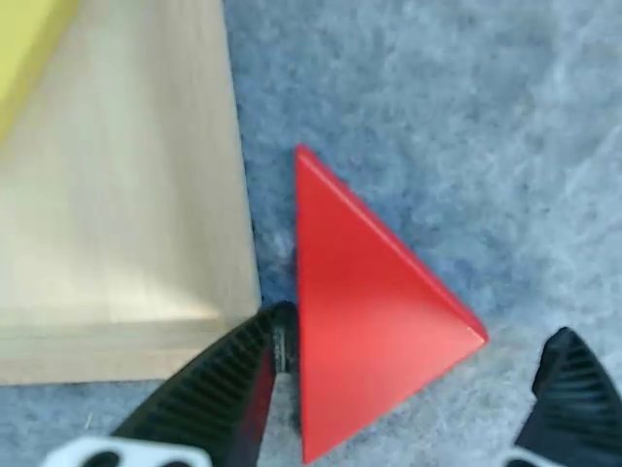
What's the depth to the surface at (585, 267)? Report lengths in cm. 11.3 cm from the camera.
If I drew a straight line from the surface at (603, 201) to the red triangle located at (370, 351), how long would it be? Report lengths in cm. roughly 6.7 cm
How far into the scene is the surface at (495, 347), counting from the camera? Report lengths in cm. Maybe 12.4 cm.
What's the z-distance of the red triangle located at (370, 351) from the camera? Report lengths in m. The red triangle located at (370, 351) sits about 0.113 m away.
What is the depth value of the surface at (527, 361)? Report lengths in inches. Depth: 4.9 in.
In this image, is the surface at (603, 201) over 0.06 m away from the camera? yes
